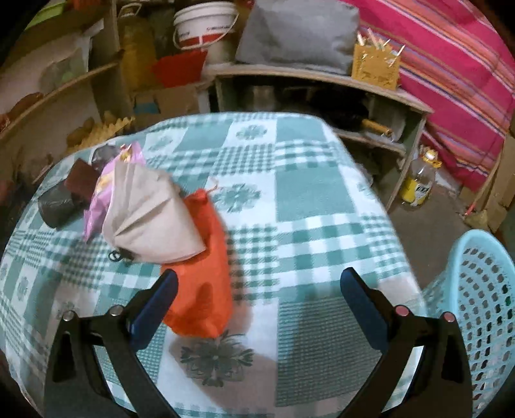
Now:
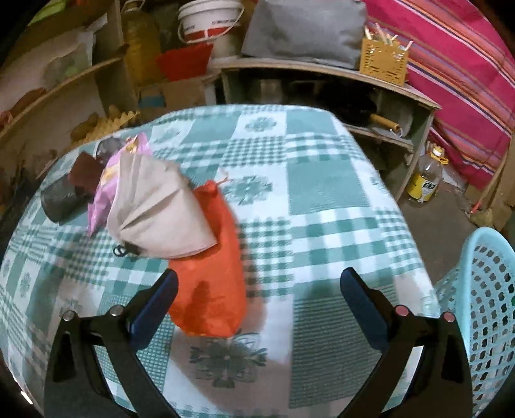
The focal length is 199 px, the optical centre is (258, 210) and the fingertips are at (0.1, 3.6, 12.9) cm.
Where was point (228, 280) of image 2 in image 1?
[217, 284]
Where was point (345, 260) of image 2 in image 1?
[329, 265]
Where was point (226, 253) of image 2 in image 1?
[215, 259]
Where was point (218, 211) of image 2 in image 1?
[207, 218]
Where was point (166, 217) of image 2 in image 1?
[158, 224]
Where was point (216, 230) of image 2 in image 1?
[205, 237]
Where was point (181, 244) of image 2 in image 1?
[172, 250]
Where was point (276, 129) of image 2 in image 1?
[267, 137]
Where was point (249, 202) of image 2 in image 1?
[238, 209]
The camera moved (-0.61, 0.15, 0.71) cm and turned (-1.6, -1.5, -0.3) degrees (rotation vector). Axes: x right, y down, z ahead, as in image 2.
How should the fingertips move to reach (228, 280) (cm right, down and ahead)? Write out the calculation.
Same point in image 1: (217, 284)
Lens distortion: small
Without the rotation = (217, 284) rotated by (1.6, 1.5, 0.3) degrees = (222, 277)
Disparity in x = 222 - 228 = -6 px, too small to triangulate
Depth by eye: about 12.5 cm
Right of the camera: about -2.0 cm
Down from the camera: about 4.6 cm
Offset = (right, down, depth) - fingertips = (-2.0, 4.6, 12.5) - (0.1, 3.6, 12.9) = (-2.1, 1.0, -0.4) cm
If I closed now, would that point be between the fingertips? maybe
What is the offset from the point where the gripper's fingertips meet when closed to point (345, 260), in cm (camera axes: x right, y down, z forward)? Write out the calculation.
Same point in image 1: (329, 265)
Lens distortion: too large to triangulate
Depth by eye: about 13.7 cm
Right of the camera: about 6.6 cm
Down from the camera: about 3.8 cm
Offset = (right, down, depth) - fingertips = (6.6, 3.8, 13.7) - (0.1, 3.6, 12.9) = (6.5, 0.2, 0.8) cm
If I closed now, would that point be between the fingertips? no
